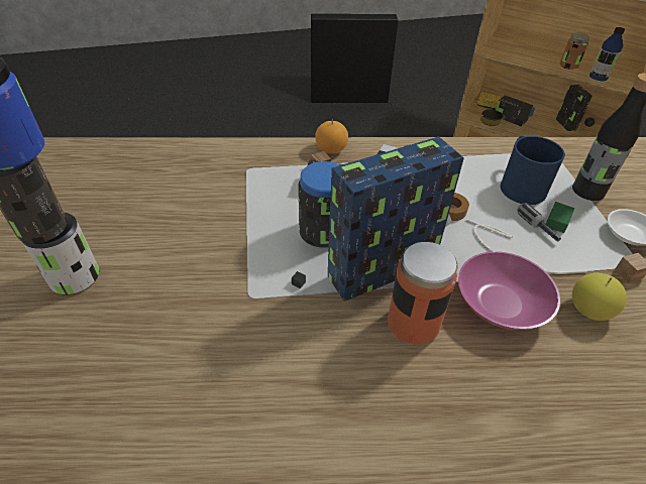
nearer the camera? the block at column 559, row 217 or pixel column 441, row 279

That's pixel column 441, row 279.

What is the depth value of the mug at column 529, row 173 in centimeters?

About 85.7 centimeters from the camera.

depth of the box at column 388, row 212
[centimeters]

Around 63.9 centimeters.

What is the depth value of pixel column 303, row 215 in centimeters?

Around 77.6 centimeters.

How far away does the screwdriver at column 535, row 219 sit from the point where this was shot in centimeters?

The camera is 84.4 centimeters from the screwdriver at column 535, row 219.

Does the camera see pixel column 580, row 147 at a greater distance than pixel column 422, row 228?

Yes

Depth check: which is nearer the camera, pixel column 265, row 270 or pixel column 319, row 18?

Pixel column 265, row 270 is nearer the lens.

